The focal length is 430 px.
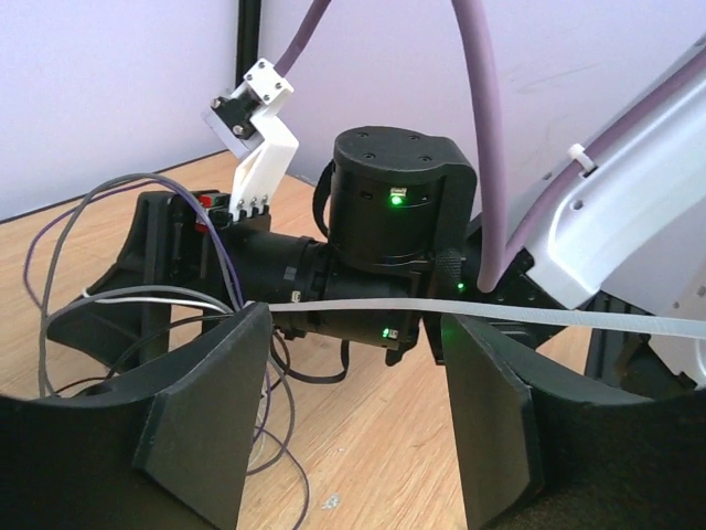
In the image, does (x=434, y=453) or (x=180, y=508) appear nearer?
(x=180, y=508)

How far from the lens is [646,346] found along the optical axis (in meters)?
0.361

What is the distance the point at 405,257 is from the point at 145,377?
0.509ft

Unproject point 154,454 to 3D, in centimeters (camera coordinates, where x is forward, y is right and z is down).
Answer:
(6.6, -3.1, 2.9)

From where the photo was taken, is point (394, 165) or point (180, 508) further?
point (394, 165)

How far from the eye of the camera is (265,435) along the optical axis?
15.08 inches

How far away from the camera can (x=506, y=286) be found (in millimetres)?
228

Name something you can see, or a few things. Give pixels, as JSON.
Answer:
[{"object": "zip tie", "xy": [552, 317]}]

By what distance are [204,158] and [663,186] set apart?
0.741 metres

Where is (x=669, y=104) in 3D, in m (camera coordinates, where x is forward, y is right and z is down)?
(0.195, 0.144, -0.074)

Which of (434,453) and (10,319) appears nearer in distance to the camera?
(434,453)

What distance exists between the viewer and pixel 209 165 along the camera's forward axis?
0.776 meters

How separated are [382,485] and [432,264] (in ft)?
0.772

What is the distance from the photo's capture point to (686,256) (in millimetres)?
595

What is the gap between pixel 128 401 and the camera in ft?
0.211

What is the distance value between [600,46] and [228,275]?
0.564 meters

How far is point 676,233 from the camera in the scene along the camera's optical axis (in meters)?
0.591

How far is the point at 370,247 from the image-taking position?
0.214m
